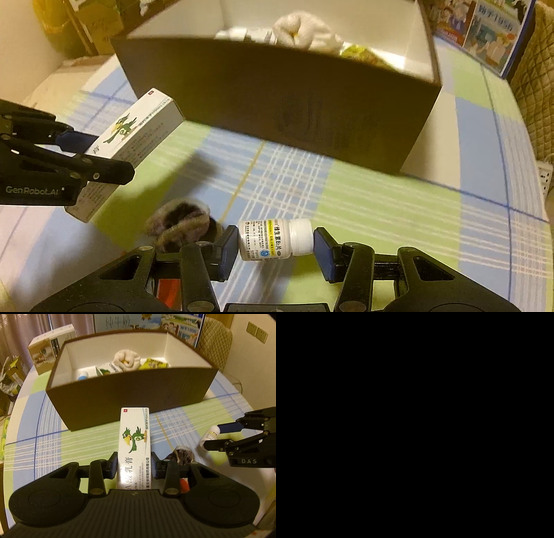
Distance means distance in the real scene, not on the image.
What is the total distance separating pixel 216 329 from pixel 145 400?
2.604ft

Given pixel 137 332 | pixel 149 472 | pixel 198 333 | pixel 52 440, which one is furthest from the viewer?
pixel 198 333

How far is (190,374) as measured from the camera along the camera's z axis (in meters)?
0.220

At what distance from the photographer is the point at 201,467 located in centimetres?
8.5

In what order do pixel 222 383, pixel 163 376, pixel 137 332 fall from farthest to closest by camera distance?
pixel 222 383 > pixel 137 332 > pixel 163 376

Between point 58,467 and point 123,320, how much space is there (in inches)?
19.81

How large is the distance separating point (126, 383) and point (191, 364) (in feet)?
0.761

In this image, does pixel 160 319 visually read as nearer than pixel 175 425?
No

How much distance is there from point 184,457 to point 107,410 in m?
0.159

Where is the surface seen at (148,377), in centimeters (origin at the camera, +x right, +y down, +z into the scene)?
(2.2, -7.7, 20.1)

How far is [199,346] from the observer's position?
0.602m

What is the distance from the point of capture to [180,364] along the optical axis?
14.32 inches

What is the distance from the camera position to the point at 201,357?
26.6 centimetres

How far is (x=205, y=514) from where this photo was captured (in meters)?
0.039

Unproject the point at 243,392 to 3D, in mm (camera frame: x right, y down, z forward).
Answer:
(821, -240, 696)

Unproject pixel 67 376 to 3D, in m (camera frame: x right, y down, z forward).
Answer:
(-0.186, -0.131, 0.301)

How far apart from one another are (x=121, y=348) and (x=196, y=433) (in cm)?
34.1

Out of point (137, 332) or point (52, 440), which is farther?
point (137, 332)

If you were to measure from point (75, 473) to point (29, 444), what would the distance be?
10.07 inches

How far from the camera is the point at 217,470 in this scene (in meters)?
0.217

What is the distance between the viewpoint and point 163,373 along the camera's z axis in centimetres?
20.3

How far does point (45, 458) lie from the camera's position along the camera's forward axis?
0.215 metres

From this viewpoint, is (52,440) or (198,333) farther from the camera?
(198,333)
